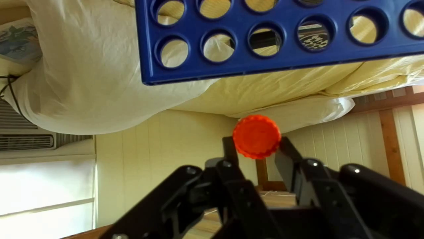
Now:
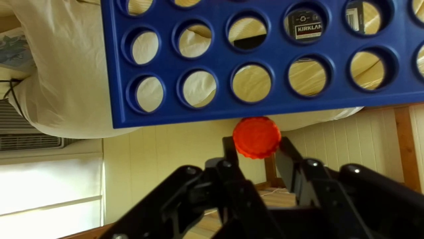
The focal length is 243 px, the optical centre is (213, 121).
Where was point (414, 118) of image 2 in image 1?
[397, 119]
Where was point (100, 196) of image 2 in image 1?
[92, 198]
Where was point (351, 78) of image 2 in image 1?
[350, 33]
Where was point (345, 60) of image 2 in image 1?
[346, 18]
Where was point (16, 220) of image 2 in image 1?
[4, 223]
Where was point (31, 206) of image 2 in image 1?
[21, 209]
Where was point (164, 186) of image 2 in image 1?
on the gripper
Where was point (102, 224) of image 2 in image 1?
[94, 227]
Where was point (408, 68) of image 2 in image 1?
[397, 24]
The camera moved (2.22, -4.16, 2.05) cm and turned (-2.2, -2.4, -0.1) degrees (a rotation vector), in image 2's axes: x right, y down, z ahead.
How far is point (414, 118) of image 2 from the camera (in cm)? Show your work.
Match in image 1: (397, 119)
Lens distortion: small
Without the rotation = (397, 119) rotated by (2.2, 2.4, 0.1) degrees = (414, 110)
Shift in y = 110 - 118 = -8 px, too small to triangulate
Estimated depth ≈ 134.0 cm
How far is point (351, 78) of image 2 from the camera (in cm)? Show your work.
Match in image 1: (350, 33)
Lens distortion: small
Without the rotation = (350, 33) rotated by (2.2, 2.4, 0.1) degrees = (366, 20)
Shift in y = 20 - 78 = -58 px
Pixels from centre = 20 - 121 = -101 px
Depth = (focal length × move down - pixels from centre × move ahead) / shift = (243 × (-4.16) - (-101) × 2.05) / (-58) = (-1010.88 - (-207.05)) / (-58) = -803.83 / (-58) = 13.9 cm
